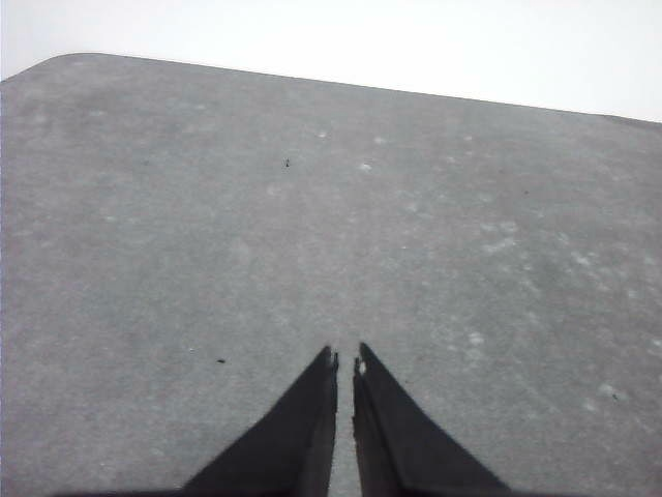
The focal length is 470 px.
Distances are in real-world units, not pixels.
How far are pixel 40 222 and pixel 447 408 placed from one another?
0.302m

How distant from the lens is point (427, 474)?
7.1cm

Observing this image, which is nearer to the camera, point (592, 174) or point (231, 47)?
point (592, 174)

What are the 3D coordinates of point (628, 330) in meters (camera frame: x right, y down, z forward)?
(0.191, 0.056, 0.318)

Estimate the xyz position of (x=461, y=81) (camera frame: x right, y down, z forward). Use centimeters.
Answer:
(17.2, -24.4, 69.2)

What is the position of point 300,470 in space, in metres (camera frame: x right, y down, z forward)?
(-0.007, 0.034, 0.072)

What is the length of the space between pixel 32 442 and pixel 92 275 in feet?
0.382

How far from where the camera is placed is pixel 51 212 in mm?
347

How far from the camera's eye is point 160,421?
0.223 metres

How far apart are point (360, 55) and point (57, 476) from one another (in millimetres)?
622

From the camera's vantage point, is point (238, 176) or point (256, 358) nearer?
point (256, 358)

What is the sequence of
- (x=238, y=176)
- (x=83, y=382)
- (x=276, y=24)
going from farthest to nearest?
(x=276, y=24)
(x=238, y=176)
(x=83, y=382)

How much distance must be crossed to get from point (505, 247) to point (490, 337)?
110 mm

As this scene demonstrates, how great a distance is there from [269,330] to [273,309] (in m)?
0.018

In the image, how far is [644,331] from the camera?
32.0 cm

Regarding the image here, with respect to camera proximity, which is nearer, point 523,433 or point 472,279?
point 523,433

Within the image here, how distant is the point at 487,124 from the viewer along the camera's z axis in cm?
62.7

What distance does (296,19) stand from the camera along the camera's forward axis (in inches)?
25.55

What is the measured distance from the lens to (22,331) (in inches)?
10.06

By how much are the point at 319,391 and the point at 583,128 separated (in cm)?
68.3

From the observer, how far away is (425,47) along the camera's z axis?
0.666 metres

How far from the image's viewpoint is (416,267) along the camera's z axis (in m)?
0.347

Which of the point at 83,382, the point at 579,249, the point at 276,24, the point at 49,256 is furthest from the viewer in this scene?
the point at 276,24
